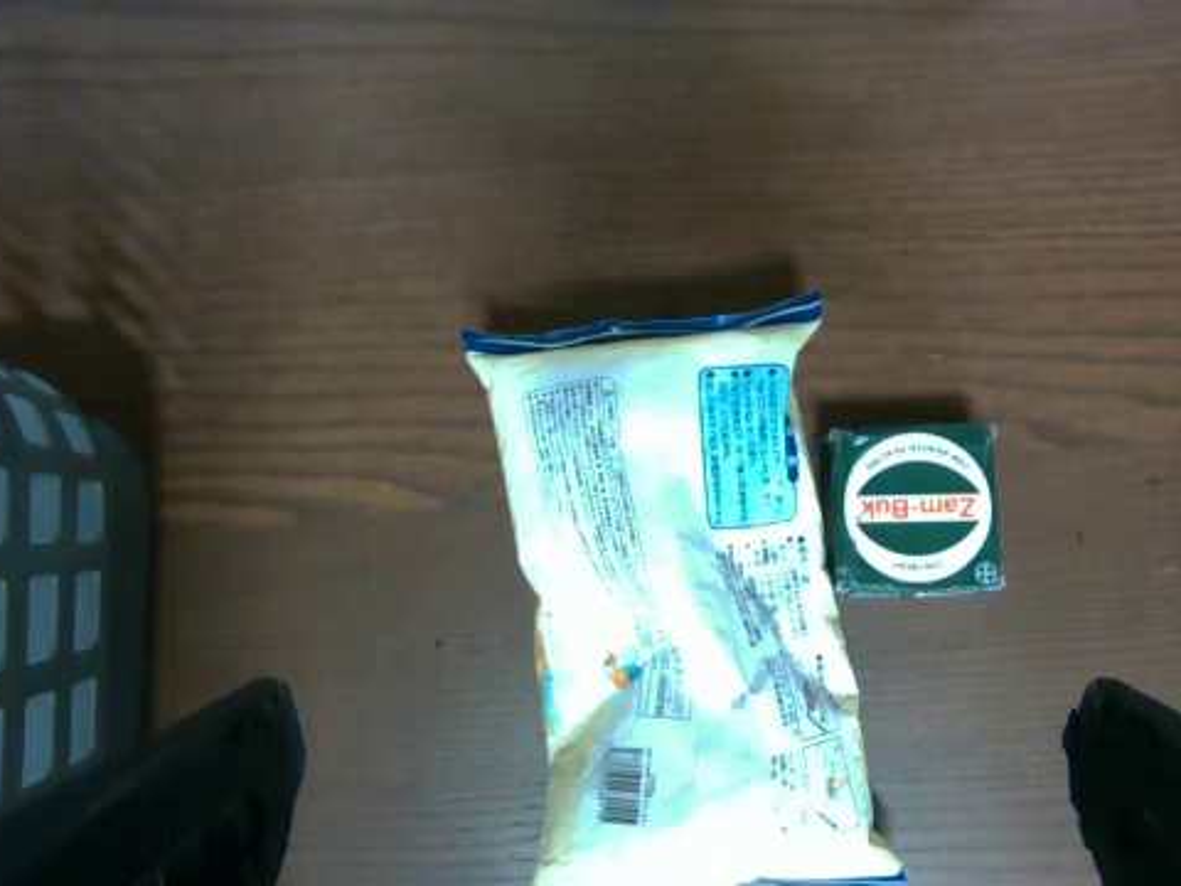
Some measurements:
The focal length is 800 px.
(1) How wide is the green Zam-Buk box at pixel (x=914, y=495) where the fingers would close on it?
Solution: 6.3 centimetres, roughly.
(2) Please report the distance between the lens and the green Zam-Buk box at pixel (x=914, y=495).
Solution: Roughly 29.8 centimetres from the viewpoint.
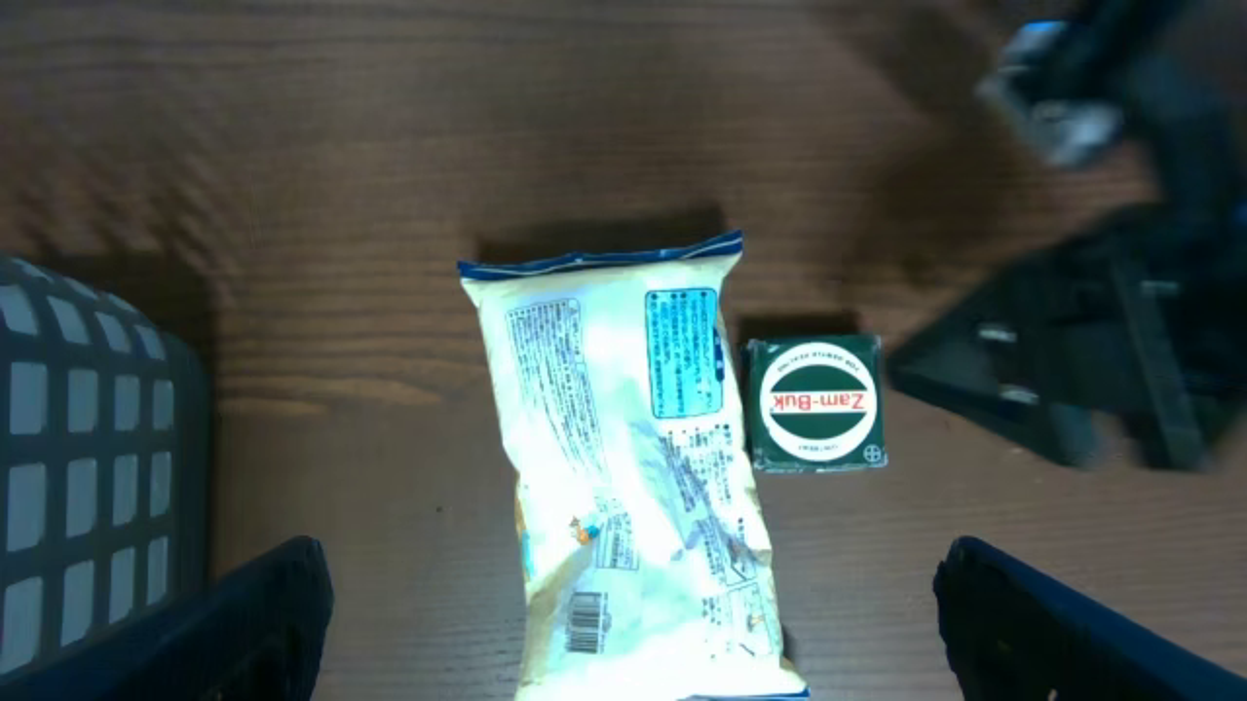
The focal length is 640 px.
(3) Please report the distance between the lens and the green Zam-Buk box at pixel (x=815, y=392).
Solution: Roughly 29.8 centimetres from the viewpoint.
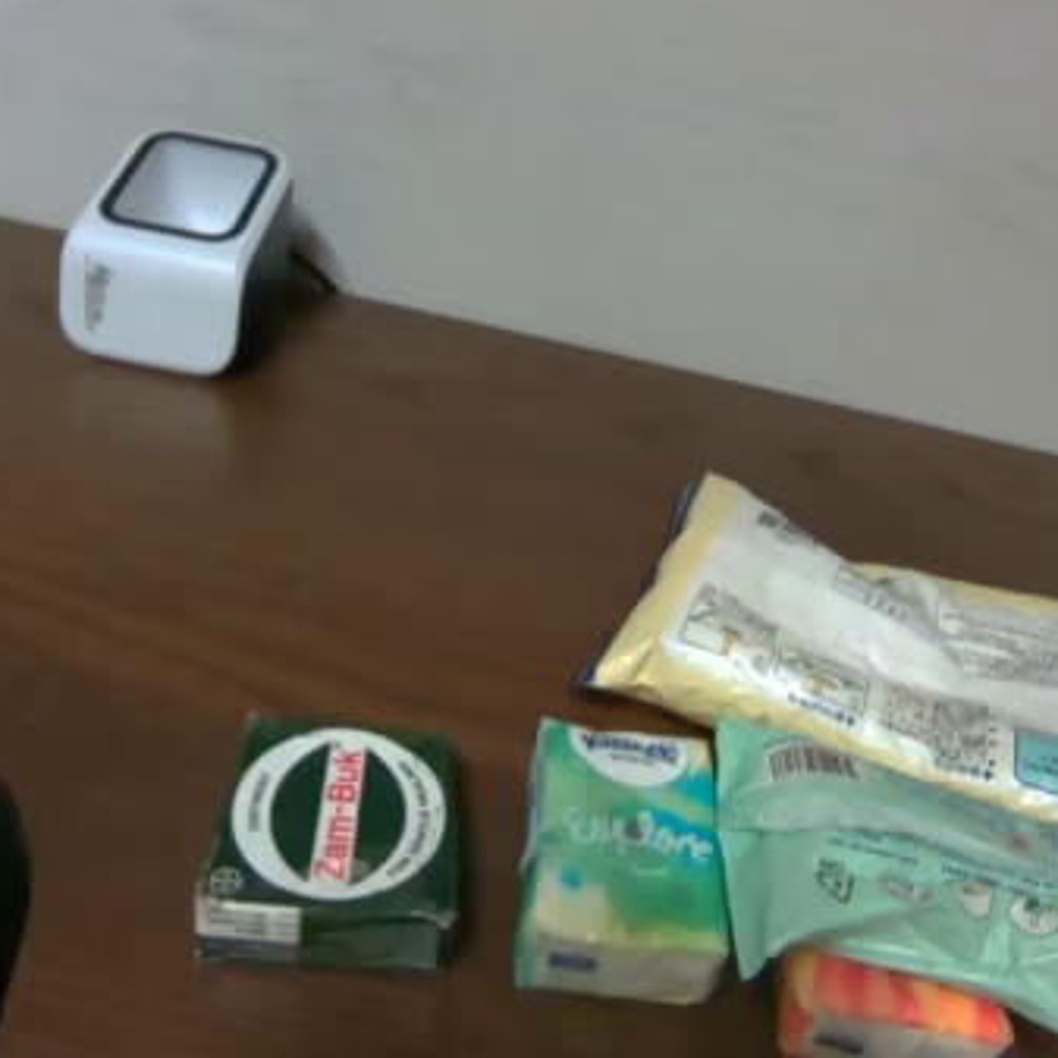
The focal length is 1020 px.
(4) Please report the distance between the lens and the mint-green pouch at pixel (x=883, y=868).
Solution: Roughly 24.3 centimetres from the viewpoint.
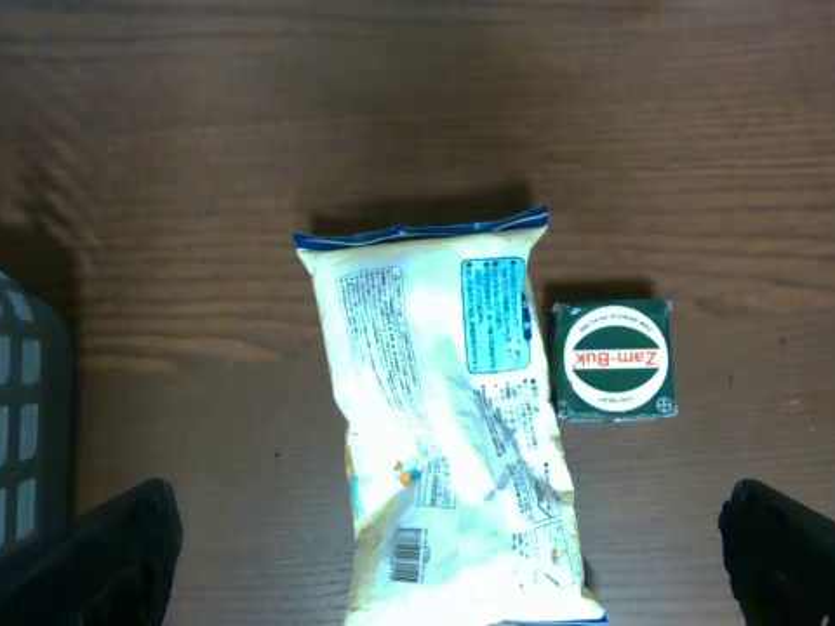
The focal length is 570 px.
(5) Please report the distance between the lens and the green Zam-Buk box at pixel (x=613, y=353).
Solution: Roughly 29.8 centimetres from the viewpoint.
